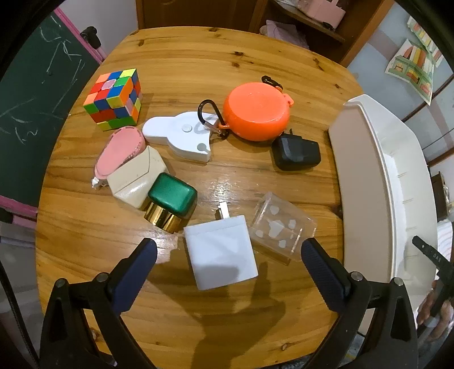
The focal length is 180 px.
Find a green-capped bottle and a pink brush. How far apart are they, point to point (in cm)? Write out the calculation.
Green-capped bottle: at (170, 201), depth ≈ 13.2 cm
Pink brush: at (119, 150), depth ≈ 15.7 cm
Gap across the image ≈ 8.7 cm
Depth gap = 15.7 - 13.2 = 2.5 cm
Distance = √(gap across the image² + depth gap²) = √(8.7² + 2.5²) = 9.1 cm
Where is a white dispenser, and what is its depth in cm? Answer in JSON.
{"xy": [182, 136], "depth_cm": 16.9}
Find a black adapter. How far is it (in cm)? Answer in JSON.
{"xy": [296, 155], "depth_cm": 17.9}
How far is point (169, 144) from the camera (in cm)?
17.1
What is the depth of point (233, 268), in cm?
13.0
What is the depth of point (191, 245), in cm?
13.2
